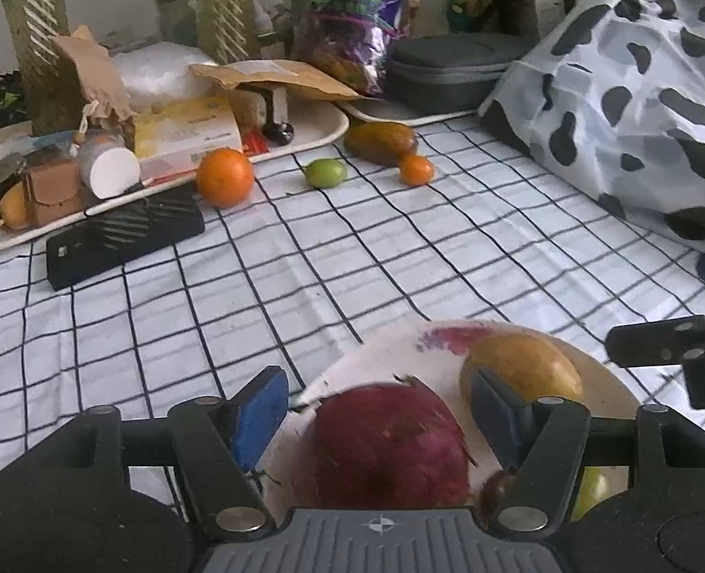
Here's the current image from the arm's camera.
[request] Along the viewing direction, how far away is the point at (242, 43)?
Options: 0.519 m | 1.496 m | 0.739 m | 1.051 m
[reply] 0.519 m
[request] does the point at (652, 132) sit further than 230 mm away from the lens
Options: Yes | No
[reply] Yes
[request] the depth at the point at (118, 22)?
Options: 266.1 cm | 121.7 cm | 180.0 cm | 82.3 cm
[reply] 82.3 cm
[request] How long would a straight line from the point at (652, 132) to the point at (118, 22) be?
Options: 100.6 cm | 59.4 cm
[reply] 100.6 cm
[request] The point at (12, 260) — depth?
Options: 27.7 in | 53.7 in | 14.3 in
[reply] 14.3 in
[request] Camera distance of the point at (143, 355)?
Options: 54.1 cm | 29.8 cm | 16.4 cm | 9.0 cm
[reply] 29.8 cm
